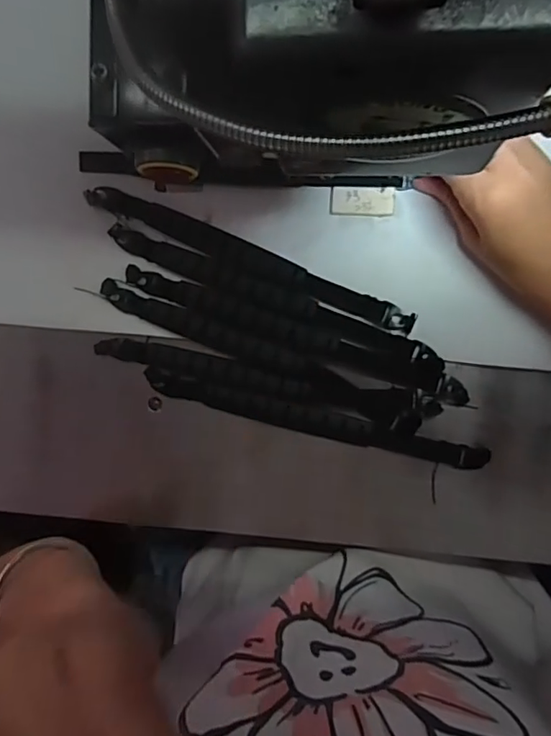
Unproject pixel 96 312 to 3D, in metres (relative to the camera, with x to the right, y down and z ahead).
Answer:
(-0.125, -0.038, 0.374)

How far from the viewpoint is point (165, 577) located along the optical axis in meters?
0.55

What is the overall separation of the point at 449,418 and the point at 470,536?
8.8 cm

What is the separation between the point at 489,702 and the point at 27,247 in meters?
0.39

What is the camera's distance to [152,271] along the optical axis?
36.7 centimetres

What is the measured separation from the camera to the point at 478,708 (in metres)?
0.26

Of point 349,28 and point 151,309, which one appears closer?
point 349,28

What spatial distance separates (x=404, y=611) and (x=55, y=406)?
28.6cm

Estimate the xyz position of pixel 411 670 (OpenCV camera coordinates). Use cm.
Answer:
(7.2, 16.0, 28.4)

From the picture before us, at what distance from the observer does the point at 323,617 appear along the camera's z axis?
33.3 cm

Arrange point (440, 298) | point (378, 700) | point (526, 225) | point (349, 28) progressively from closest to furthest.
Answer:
1. point (349, 28)
2. point (378, 700)
3. point (526, 225)
4. point (440, 298)

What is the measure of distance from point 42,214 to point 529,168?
0.31 metres

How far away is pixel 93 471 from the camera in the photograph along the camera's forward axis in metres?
0.41

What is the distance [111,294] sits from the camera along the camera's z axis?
371mm

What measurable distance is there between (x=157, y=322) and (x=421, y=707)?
0.27 m

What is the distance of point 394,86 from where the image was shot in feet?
0.46

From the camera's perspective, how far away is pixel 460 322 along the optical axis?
34.2 centimetres

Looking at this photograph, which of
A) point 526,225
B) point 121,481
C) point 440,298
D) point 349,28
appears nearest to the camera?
point 349,28

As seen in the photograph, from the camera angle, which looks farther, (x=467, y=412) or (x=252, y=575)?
(x=252, y=575)

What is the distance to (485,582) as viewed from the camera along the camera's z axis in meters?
0.42

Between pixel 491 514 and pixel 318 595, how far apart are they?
0.416 ft

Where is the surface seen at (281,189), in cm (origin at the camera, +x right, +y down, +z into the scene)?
(0.4, -11.9, 36.0)

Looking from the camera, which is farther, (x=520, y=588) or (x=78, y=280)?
(x=520, y=588)
